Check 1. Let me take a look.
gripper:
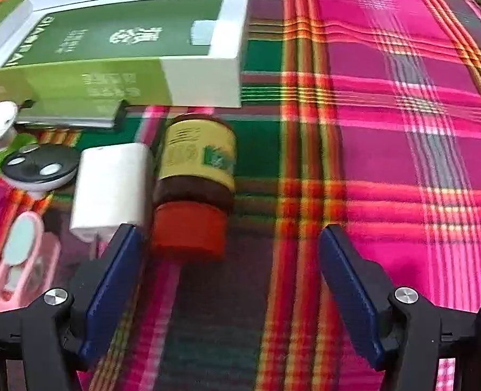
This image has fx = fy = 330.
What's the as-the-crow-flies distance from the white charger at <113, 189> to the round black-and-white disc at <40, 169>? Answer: about 0.042 meters
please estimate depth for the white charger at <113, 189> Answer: about 0.128 meters
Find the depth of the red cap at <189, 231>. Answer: about 0.110 meters
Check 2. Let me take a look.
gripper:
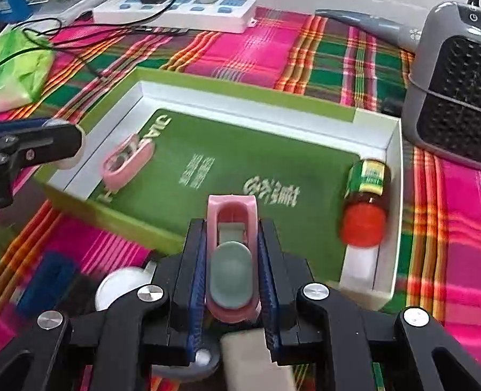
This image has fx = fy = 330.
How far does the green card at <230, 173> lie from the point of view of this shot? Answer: about 0.244 meters
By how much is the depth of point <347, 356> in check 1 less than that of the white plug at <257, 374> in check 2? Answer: 0.036 meters
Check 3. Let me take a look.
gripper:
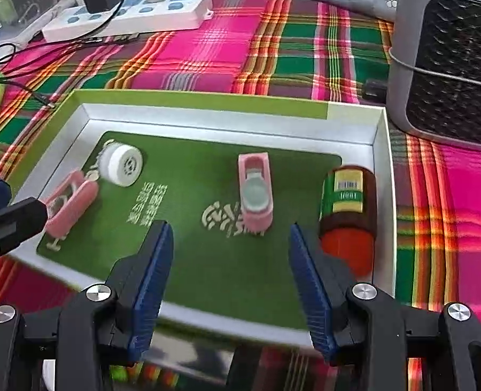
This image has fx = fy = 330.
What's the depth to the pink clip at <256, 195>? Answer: about 0.178 meters
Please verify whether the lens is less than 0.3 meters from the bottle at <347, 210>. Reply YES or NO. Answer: YES
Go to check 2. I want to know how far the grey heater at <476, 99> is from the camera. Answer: about 0.195 meters
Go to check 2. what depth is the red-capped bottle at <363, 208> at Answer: about 0.191 meters
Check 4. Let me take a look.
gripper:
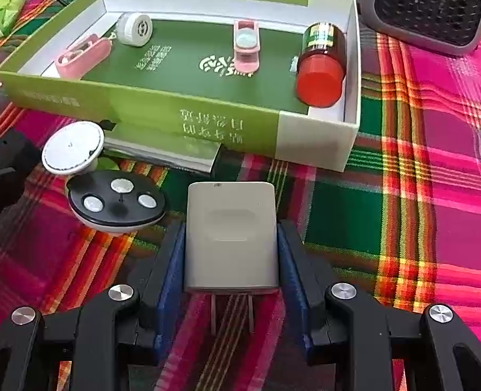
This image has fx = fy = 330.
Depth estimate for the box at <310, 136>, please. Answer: about 0.151 meters
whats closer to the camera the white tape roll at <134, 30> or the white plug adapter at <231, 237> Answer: the white plug adapter
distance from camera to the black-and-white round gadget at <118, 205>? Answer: about 0.136 meters
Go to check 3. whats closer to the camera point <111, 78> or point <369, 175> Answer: point <369, 175>
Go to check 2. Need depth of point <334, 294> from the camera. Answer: about 0.079 meters
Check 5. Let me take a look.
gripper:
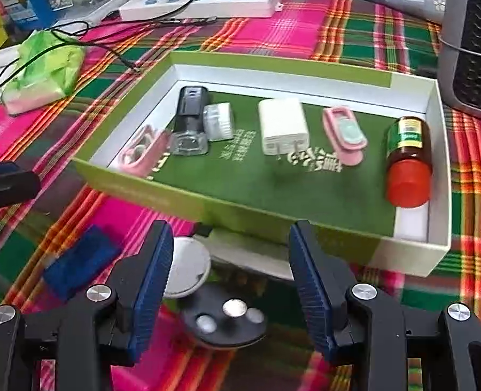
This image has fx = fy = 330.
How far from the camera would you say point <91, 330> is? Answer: about 0.066 meters
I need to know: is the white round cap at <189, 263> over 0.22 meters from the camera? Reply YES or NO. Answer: NO
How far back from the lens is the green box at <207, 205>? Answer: about 0.178 meters
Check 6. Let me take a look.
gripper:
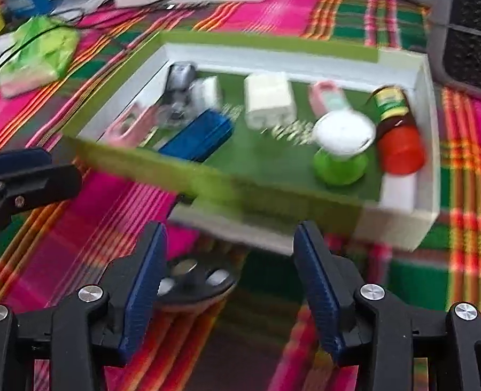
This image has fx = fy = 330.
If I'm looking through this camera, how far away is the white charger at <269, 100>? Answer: about 0.217 meters
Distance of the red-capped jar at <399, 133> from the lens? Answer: about 0.172 meters
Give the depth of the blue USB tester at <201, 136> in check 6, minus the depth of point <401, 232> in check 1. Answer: 0.079 meters
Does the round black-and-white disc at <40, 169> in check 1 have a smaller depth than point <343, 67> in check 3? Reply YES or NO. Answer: YES
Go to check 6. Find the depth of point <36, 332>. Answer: about 0.067 meters
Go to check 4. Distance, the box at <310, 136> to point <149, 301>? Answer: about 0.107 meters
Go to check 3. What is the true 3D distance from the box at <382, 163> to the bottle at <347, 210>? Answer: about 0.049 meters
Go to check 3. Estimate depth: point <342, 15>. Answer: about 0.343 meters
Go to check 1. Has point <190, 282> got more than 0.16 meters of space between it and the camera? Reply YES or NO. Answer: NO
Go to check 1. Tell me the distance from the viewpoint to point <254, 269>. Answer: about 0.130 meters
